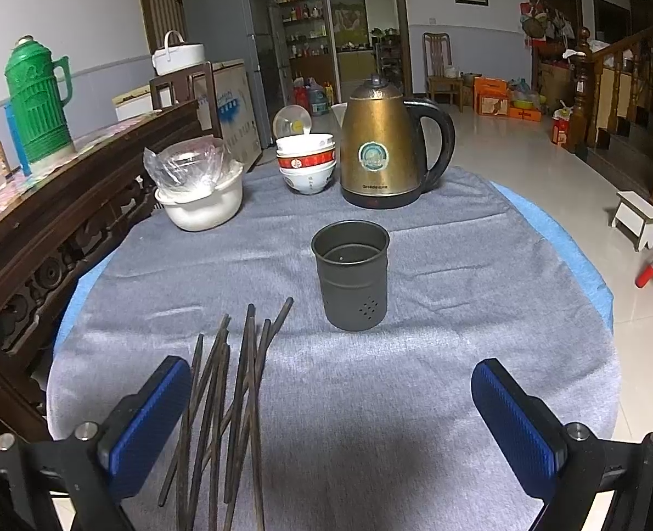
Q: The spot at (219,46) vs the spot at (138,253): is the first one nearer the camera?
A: No.
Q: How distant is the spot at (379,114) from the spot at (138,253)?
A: Roughly 0.509 m.
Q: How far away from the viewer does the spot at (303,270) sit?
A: Roughly 0.481 m.
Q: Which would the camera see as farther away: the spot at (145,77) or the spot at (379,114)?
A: The spot at (145,77).
